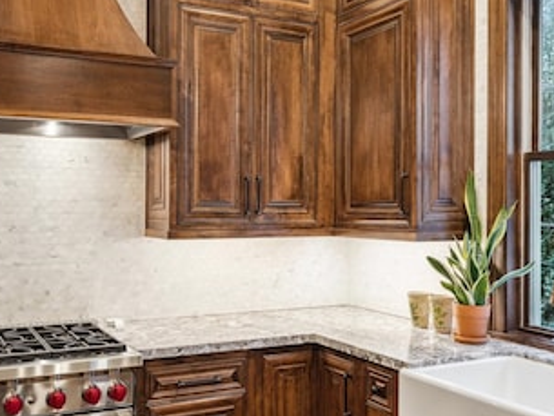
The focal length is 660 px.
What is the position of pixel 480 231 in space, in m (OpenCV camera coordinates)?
(0.84, 0.10, 2.83)

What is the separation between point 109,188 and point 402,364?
160cm

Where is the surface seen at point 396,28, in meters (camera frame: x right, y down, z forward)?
(0.53, -0.79, 2.98)

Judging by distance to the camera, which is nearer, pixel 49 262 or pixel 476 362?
pixel 476 362

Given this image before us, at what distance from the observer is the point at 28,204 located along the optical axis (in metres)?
2.98

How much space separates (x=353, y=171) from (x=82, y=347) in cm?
151

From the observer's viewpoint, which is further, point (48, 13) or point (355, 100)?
point (355, 100)

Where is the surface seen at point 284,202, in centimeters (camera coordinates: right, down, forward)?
(3, -3, 325)

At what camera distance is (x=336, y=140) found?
132 inches

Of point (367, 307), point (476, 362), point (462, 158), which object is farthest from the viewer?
point (367, 307)

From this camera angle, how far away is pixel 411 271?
3337 mm

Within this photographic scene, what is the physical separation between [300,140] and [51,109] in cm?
124

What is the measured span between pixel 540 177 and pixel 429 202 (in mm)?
475

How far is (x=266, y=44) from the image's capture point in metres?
3.20

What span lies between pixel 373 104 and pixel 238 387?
55.8 inches

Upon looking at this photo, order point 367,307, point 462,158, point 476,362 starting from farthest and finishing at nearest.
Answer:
point 367,307, point 462,158, point 476,362

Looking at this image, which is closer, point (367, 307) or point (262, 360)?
point (262, 360)

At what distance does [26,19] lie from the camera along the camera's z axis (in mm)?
2564

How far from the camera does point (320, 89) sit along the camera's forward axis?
3341mm

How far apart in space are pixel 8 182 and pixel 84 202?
0.36 m

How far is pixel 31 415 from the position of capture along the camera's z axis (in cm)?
235

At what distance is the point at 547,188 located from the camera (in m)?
2.87

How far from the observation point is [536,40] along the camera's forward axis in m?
2.92
